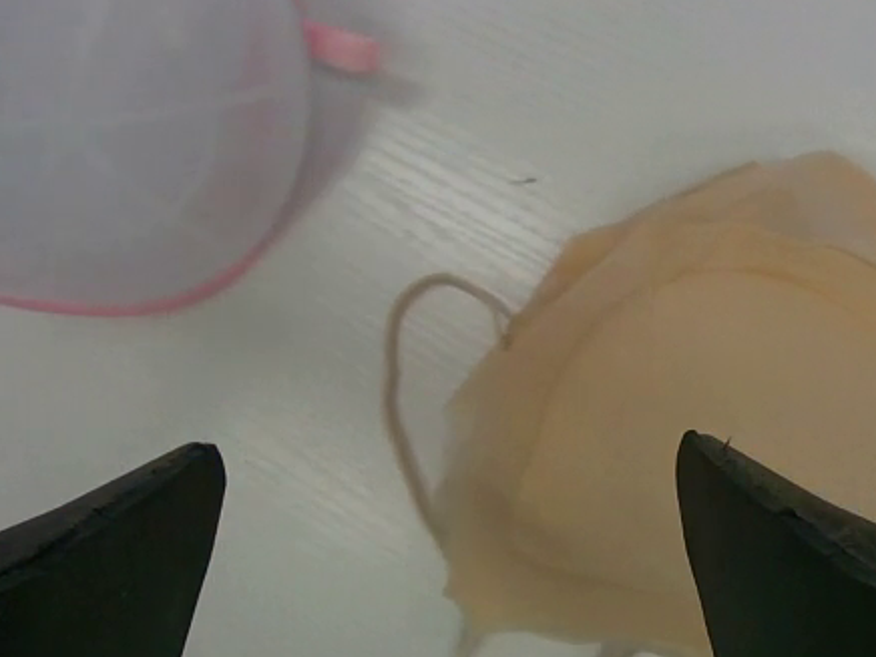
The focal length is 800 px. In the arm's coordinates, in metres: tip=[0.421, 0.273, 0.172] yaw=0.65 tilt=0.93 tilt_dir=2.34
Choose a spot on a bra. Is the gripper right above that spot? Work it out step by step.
Bra: at (752, 410)
Going straight down, the gripper lands at: (512, 429)
Offset right in the image: about 0.069 m
Offset up in the image: about 0.005 m
Image right, in the arm's axes = (cos(yaw), sin(yaw)) = (cos(0.65), sin(0.65)) = (0.796, 0.605)
Image up, in the arm's axes = (-sin(yaw), cos(yaw)) = (-0.605, 0.796)
Move = offset right * image right + offset up * image up = 0.069 * (0.796, 0.605) + 0.005 * (-0.605, 0.796) = (0.052, 0.046) m
Goal = tip + move = (0.421, 0.273) + (0.052, 0.046) = (0.473, 0.319) m
Length of the move = sqrt(0.052^2 + 0.046^2) = 0.069 m
Lined up (within 0.02 m)? 0.069 >= 0.02, so no
